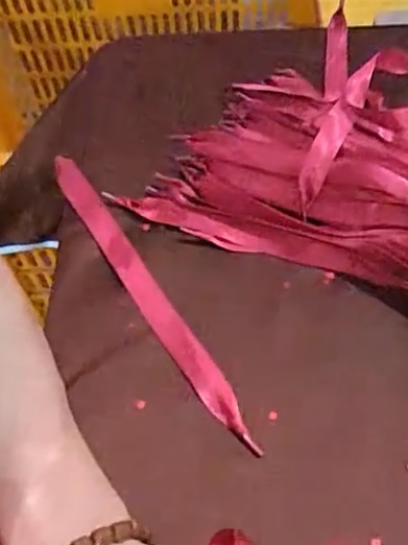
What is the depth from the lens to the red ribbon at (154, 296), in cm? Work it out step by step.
Edges: (55, 158), (260, 457)
True size parallel to the image plane ≈ 24.5 cm
Apparent size = √((260 - 55)² + (457 - 158)²) = 363 px
Focal length ≈ 610 px
Depth = focal length × true size / apparent size = 610 × 24.5 / 363 = 41.2 cm
